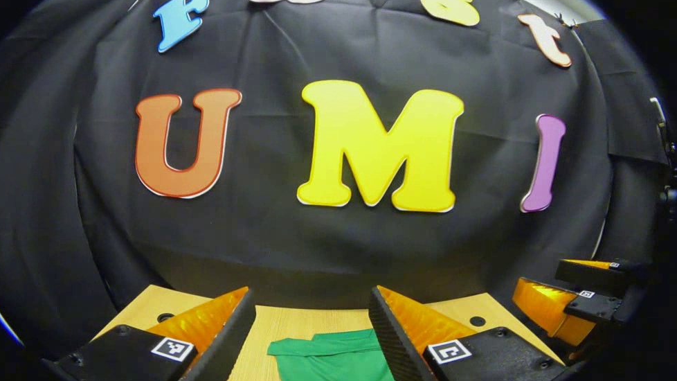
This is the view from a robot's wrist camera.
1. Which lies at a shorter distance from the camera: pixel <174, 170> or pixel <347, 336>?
Pixel <174, 170>, by the look of it.
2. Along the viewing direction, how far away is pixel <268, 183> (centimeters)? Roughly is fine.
39 centimeters or so.
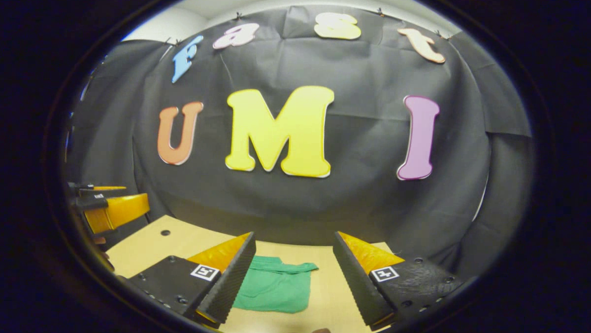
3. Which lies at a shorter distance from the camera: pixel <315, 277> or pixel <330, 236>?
Pixel <315, 277>, by the look of it.
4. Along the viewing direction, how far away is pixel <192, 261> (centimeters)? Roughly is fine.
7 centimeters or so.
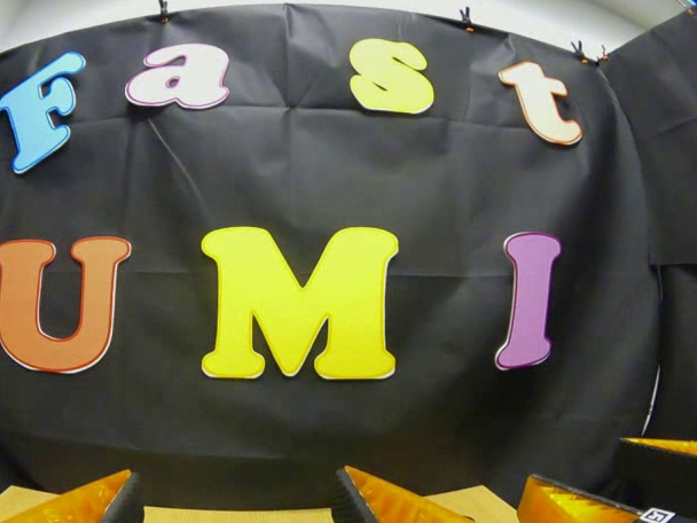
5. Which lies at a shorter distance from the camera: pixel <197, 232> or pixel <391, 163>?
Pixel <197, 232>, by the look of it.
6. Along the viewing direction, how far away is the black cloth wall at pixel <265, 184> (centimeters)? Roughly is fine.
60 centimeters or so.
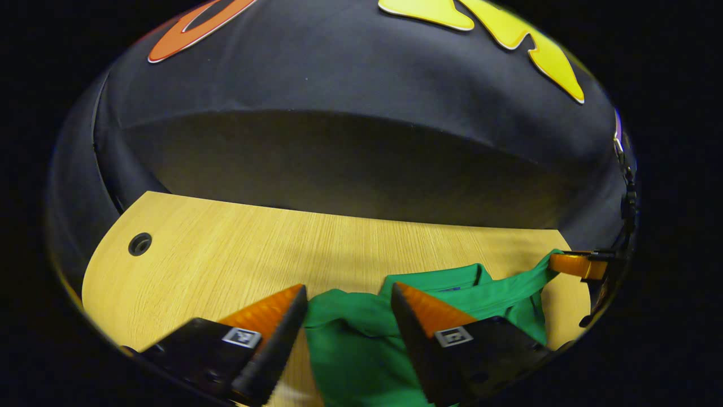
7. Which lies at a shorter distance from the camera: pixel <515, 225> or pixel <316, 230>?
Pixel <316, 230>, by the look of it.
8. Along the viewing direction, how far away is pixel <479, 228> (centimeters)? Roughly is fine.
29 centimeters or so.
